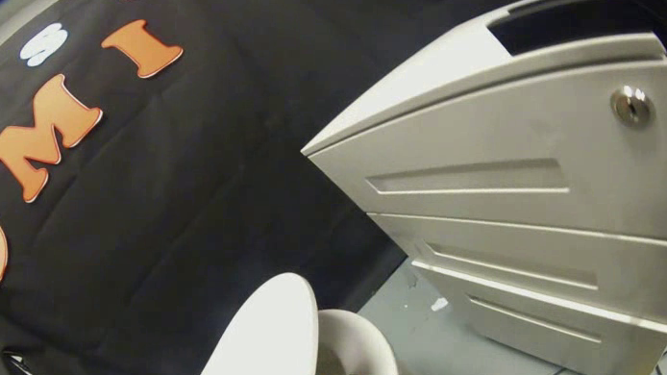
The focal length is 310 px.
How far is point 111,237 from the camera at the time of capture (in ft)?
2.83

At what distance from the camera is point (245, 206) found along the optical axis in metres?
1.09

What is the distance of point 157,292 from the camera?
3.050ft

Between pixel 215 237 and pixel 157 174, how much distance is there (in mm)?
340

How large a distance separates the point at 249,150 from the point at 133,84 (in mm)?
563

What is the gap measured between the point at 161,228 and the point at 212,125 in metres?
0.45

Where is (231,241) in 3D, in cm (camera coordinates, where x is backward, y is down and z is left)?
(-106.1, 21.3, 37.1)

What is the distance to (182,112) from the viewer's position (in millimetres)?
988

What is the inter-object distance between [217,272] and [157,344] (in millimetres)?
440

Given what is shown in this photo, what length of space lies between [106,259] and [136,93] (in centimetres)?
68.4

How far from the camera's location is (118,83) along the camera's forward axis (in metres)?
0.87

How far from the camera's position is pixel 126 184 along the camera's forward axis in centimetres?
89.7

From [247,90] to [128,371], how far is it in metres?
1.38

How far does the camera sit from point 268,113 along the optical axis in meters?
1.12

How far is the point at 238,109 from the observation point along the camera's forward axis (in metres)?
1.07

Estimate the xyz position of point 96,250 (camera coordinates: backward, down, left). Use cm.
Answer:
(-83.2, 19.8, 83.8)

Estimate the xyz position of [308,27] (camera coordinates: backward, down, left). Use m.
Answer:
(-1.160, -0.808, 0.110)

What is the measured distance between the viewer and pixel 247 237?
108.9 cm
